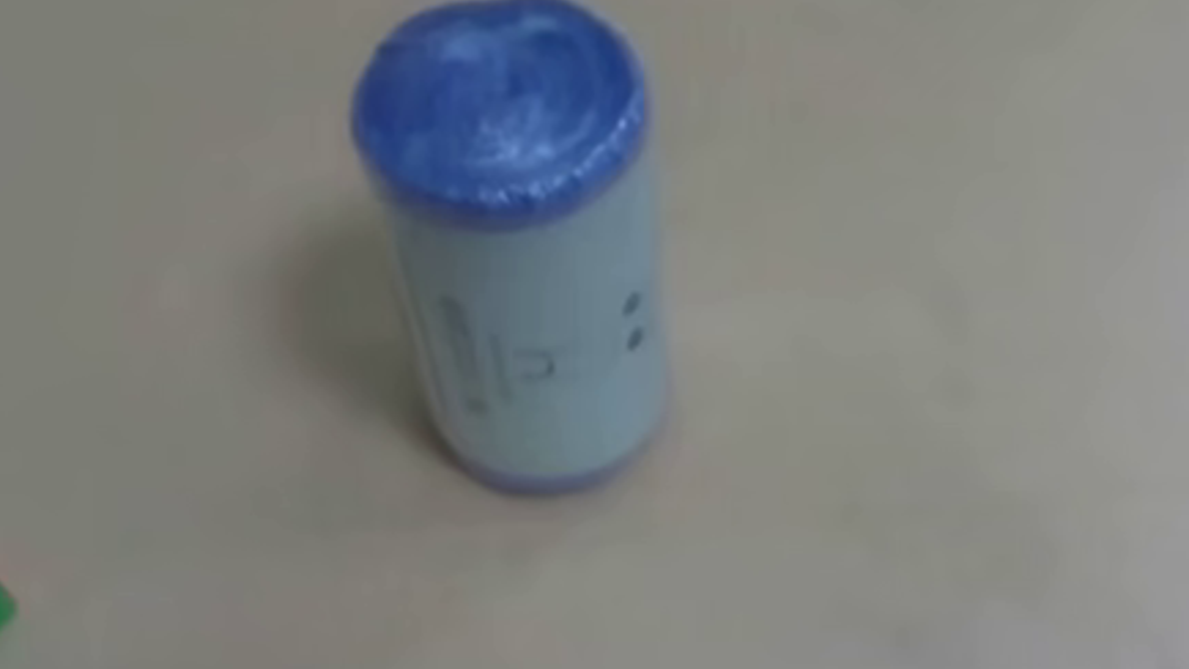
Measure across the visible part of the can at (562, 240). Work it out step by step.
Physical size ≈ 5.9 cm
Opposite edges: (398, 257), (660, 230)
Size in pixels = sqrt((660 - 398)^2 + (257 - 230)^2) = 263 px
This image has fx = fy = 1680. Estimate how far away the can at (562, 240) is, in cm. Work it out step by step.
Depth = focal length * physical size / size in pixels = 1680 * 5.9 / 263 = 37.7 cm
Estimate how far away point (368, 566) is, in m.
0.429
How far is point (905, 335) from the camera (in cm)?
48.1
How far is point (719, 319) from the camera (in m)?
0.480
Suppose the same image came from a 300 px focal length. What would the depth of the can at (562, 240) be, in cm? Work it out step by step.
Depth = focal length * physical size / size in pixels = 300 * 5.9 / 263 = 6.7 cm
